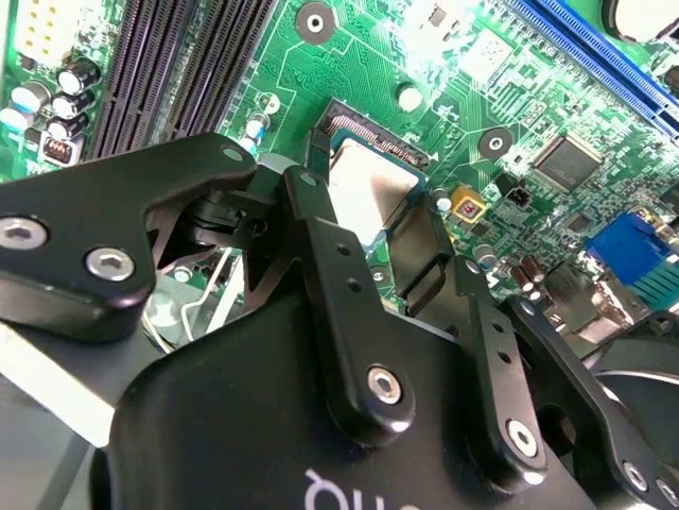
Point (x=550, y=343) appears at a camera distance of 11.8 centimeters.
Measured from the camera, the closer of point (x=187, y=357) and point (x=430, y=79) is point (x=187, y=357).
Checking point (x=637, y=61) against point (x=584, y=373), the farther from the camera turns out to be point (x=637, y=61).
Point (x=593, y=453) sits 9.5 centimeters from the camera.
